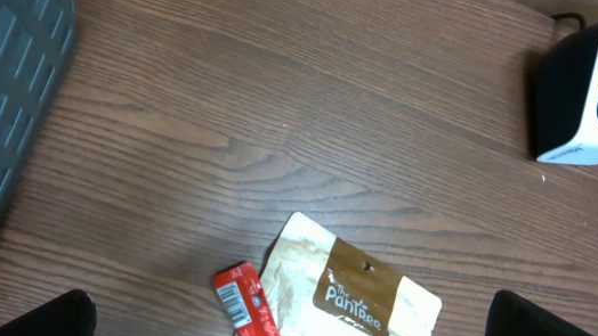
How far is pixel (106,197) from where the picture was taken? 279 mm
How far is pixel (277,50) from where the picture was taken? 335 mm
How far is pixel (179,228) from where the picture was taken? 289 mm
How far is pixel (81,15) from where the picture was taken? 298 mm
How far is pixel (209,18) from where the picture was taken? 324 mm
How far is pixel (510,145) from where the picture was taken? 378 mm
